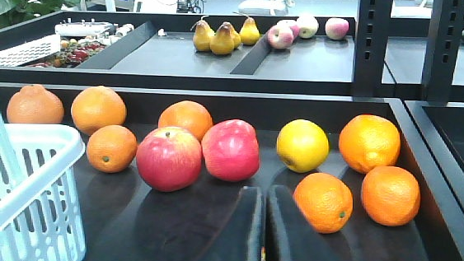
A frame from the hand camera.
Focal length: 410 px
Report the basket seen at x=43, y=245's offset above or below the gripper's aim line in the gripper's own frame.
The up/down offset of the basket seen at x=43, y=245 from the tool axis, in the tool frame, is 171 millimetres down.
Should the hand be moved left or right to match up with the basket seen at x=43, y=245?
Measured against the claw, the basket seen at x=43, y=245 lies left.
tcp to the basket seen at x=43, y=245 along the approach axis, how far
In the pointing direction, the distance still to close between the jaws and the basket seen at x=43, y=245 is 205 millimetres.
